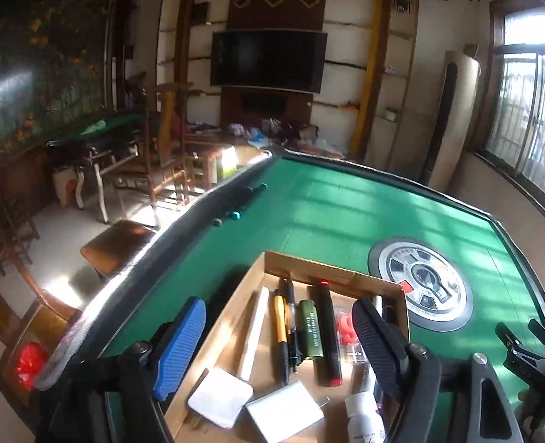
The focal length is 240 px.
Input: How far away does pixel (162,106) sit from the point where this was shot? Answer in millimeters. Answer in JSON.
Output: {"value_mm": 1150}
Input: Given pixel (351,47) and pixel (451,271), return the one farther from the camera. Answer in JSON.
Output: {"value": "pixel (351,47)"}
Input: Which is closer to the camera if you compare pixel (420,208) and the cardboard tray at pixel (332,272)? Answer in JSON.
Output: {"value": "cardboard tray at pixel (332,272)"}
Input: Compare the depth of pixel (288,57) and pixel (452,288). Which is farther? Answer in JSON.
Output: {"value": "pixel (288,57)"}
